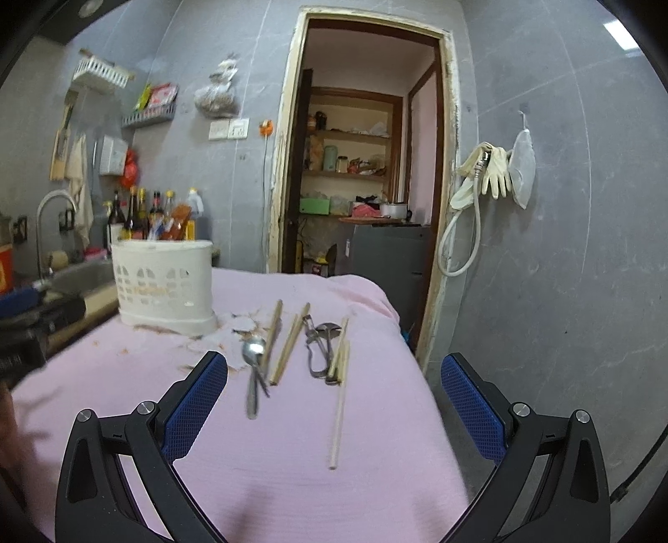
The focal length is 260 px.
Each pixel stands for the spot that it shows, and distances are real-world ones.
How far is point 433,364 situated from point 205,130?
1.481 meters

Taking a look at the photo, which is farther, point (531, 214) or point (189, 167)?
point (189, 167)

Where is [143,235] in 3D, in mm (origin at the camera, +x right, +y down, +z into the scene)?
(-723, -166, 788)

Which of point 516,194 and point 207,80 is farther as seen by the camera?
point 207,80

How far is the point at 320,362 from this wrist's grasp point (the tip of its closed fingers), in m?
0.180

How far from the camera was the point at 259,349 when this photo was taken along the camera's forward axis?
1.041 ft

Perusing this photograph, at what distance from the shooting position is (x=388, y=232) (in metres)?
1.345

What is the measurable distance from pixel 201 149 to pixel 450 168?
3.413 feet

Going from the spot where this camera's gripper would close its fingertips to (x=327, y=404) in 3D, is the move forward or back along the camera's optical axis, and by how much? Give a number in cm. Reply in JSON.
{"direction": "forward", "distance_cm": 10.0}

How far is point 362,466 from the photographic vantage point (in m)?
0.158

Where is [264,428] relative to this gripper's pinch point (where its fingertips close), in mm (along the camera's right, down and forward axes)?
(-59, 93, 61)

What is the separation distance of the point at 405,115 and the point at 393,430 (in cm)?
237.4

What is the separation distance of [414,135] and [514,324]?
1.684 m

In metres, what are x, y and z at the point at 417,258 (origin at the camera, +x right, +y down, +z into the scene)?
(0.491, -0.114, 1.404)

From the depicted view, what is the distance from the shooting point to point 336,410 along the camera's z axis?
22.1 cm

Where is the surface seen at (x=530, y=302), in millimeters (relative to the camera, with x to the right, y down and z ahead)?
(601, 71, 604)

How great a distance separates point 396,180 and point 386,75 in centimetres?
106.7

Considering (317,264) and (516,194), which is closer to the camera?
(516,194)

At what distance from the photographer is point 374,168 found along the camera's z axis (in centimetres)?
212.8

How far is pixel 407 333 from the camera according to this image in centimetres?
143.7

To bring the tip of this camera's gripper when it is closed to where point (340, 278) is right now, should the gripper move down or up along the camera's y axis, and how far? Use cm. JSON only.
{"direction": "up", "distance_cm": 3.7}

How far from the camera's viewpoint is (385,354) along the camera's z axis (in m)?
0.322

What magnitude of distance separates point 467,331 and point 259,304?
34.85 inches

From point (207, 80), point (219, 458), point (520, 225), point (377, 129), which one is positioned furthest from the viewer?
point (377, 129)

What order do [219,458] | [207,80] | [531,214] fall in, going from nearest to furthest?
[219,458]
[531,214]
[207,80]

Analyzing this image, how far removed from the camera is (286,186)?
0.994 metres

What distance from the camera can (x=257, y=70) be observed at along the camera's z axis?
2.557ft
